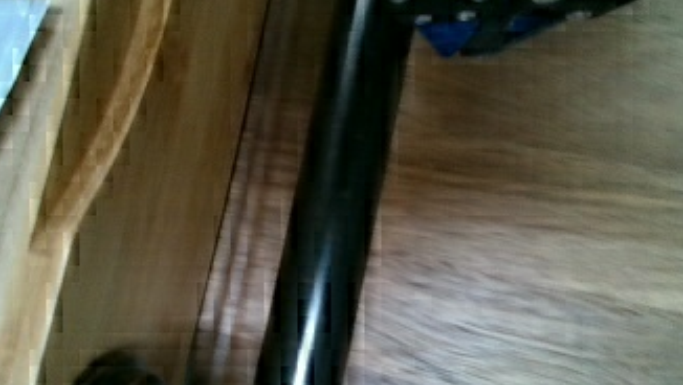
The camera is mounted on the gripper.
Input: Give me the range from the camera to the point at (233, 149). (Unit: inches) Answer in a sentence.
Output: The distance from the camera to the point at (233, 149) is 9.2 inches.
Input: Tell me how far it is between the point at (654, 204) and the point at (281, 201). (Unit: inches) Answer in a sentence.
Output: Measured point to point, the point at (654, 204) and the point at (281, 201) are 5.0 inches apart.
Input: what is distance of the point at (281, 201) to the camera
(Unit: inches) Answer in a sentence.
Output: Measured from the camera, the point at (281, 201) is 9.1 inches away.
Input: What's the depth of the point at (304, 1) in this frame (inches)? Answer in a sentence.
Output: The camera sees the point at (304, 1) at a depth of 9.7 inches.
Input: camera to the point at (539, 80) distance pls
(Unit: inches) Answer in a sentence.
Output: The photo places the point at (539, 80) at a depth of 9.0 inches.
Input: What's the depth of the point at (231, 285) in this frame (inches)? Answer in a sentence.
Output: The point at (231, 285) has a depth from the camera of 9.0 inches.
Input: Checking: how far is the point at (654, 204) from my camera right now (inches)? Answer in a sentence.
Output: The point at (654, 204) is at a depth of 8.5 inches.
